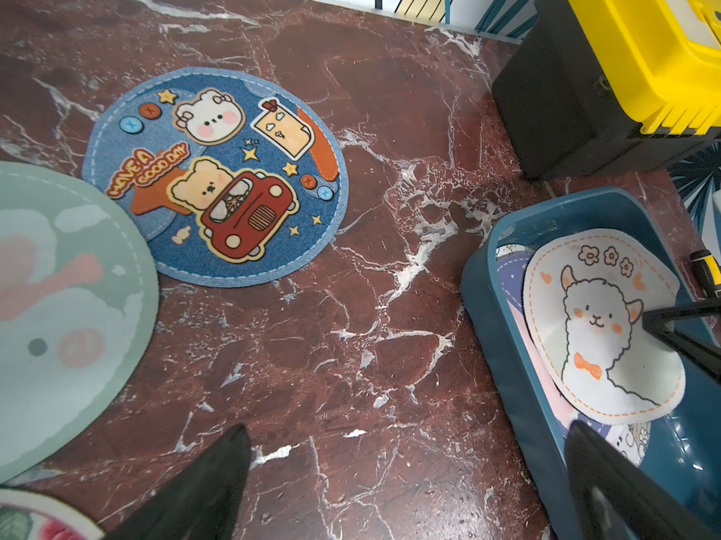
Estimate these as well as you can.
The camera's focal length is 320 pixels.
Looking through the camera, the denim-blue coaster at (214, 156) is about 252 mm away.
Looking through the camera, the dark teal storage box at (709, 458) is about 348 mm away.
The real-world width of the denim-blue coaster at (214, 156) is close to 168 mm.
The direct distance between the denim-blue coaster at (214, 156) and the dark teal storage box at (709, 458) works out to 568 mm.
